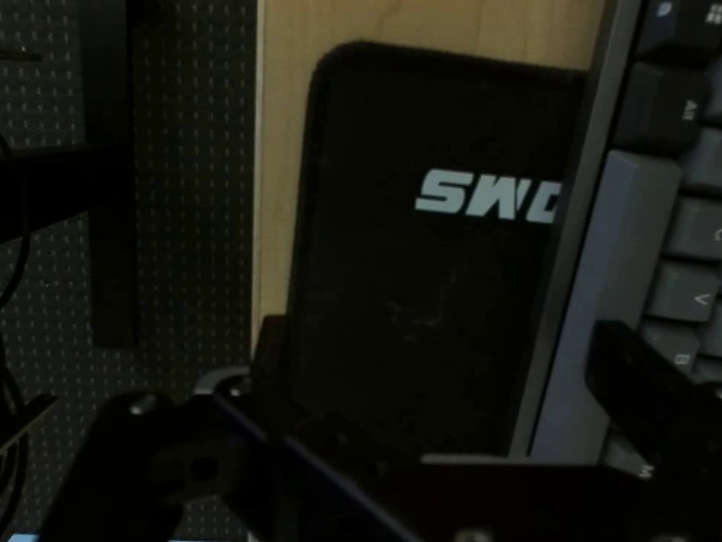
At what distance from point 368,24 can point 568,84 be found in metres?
0.07

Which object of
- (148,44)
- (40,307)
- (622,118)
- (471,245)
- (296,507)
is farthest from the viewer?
(40,307)

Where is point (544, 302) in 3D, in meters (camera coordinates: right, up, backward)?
(0.059, -0.010, -0.178)

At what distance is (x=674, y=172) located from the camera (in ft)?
0.52

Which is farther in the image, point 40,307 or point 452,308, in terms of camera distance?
point 40,307

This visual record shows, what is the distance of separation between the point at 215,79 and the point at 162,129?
0.399ft

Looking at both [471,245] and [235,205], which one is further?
[235,205]

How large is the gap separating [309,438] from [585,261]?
114 millimetres

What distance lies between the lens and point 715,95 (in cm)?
15.4

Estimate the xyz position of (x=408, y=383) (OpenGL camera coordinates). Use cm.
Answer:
(1.7, -4.1, -20.1)

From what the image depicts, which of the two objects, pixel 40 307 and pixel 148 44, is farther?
pixel 40 307

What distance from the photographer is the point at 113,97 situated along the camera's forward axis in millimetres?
840

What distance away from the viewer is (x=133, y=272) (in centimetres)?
94.4

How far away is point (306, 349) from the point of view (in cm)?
19.5

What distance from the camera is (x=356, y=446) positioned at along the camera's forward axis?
0.09 m

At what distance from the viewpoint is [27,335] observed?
38.68 inches

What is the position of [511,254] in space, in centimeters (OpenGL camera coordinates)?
(5.1, 0.5, -19.0)

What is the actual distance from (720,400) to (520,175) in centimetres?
9.1

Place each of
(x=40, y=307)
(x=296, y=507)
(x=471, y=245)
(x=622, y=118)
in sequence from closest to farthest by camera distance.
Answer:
1. (x=296, y=507)
2. (x=622, y=118)
3. (x=471, y=245)
4. (x=40, y=307)

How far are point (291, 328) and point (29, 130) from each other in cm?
91.4

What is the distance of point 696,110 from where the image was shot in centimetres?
15.4

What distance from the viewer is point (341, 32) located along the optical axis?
0.17m

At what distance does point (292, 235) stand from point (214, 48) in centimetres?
80.8
